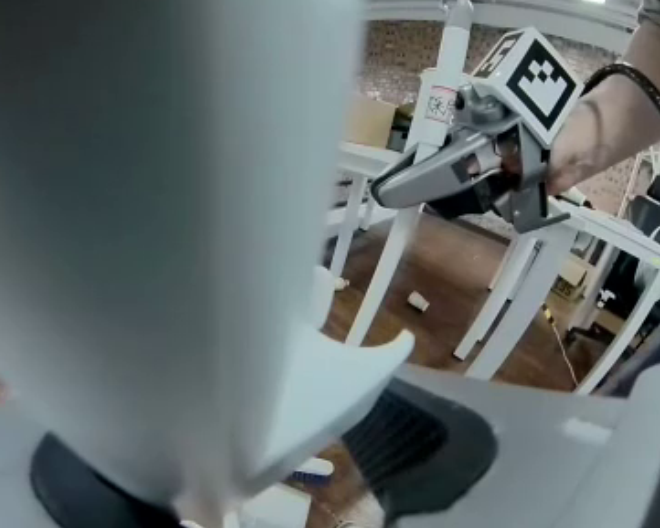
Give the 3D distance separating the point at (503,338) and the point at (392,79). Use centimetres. Roughly 374.6 centimetres.
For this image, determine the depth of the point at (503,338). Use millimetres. 675 millimetres from the camera.
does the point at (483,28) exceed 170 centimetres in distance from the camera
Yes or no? Yes
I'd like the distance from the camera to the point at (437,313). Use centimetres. It's roughly 160.5 centimetres from the lens.
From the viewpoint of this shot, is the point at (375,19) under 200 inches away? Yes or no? Yes
